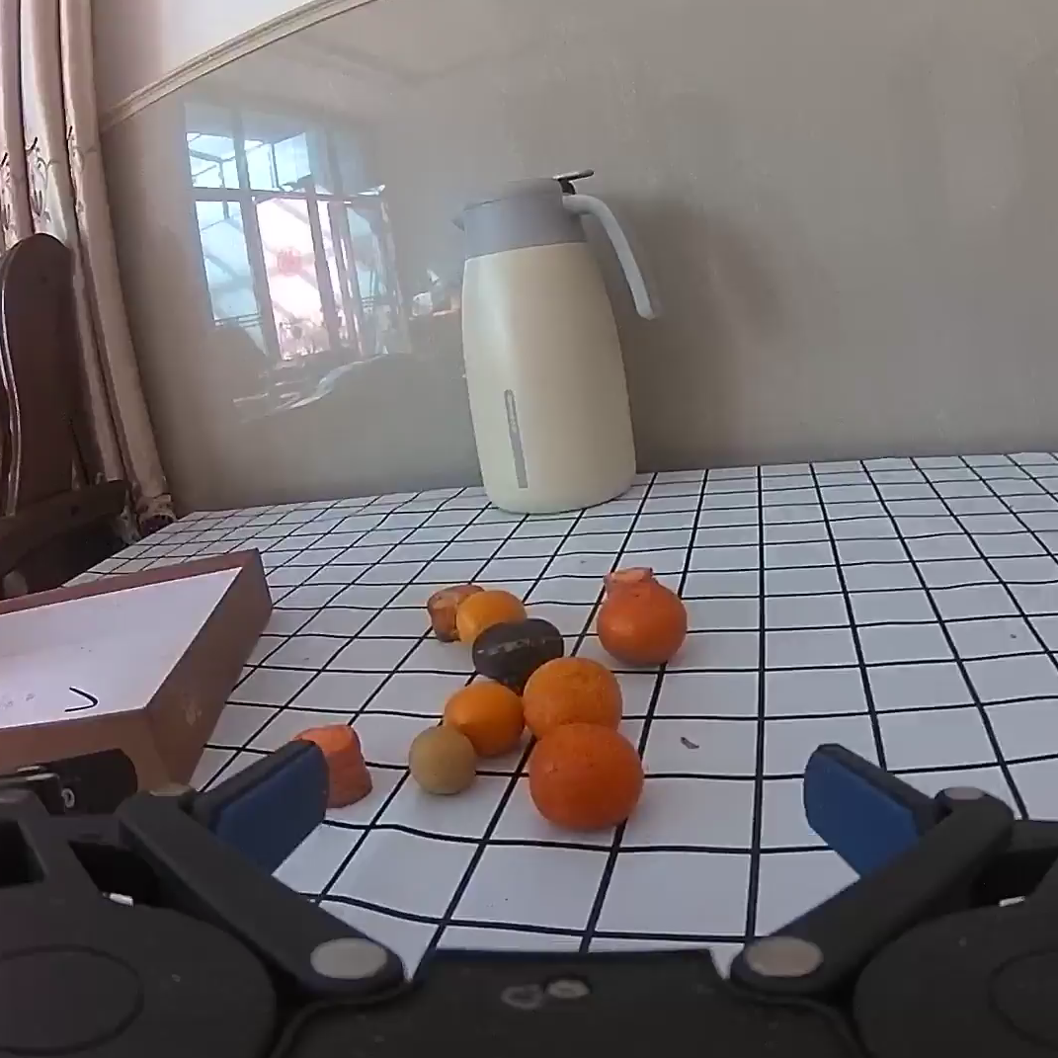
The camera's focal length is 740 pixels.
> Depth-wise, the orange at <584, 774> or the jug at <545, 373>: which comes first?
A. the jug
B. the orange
B
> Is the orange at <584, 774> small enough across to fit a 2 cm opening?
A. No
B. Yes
A
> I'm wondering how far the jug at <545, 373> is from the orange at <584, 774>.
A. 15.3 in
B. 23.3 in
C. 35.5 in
A
